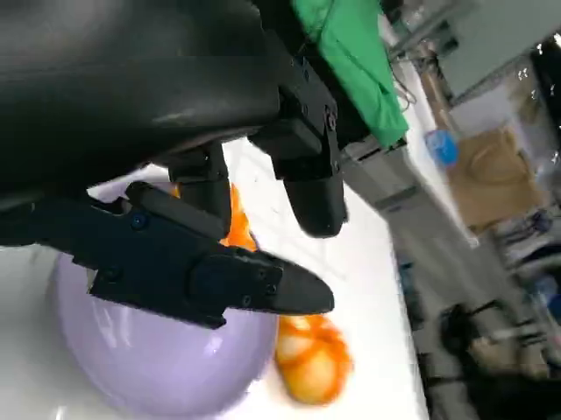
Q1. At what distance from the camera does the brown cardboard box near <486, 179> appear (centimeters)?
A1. 109.6 centimeters

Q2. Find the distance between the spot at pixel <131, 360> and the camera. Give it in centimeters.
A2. 24.3 centimeters

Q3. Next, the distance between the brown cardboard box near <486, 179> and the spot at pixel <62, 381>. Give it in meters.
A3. 1.197 meters

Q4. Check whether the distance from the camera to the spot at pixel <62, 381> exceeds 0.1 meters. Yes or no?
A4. Yes

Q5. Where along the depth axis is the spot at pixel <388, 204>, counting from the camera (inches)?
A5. 48.4 inches

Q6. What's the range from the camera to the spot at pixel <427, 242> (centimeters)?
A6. 250.0 centimeters

